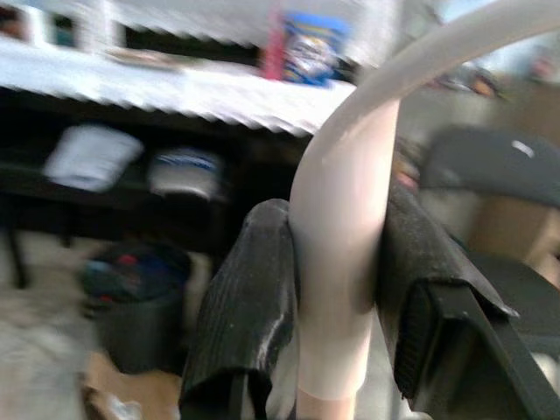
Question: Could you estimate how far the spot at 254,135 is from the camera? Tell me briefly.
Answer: Somewhere near 0.925m.

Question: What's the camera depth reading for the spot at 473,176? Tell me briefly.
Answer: Looks like 0.887m.

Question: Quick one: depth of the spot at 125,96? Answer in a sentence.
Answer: The depth is 0.900m.

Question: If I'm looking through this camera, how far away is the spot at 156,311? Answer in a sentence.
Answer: I'd say 0.838m.

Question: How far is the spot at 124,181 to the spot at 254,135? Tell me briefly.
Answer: 0.361m or so.

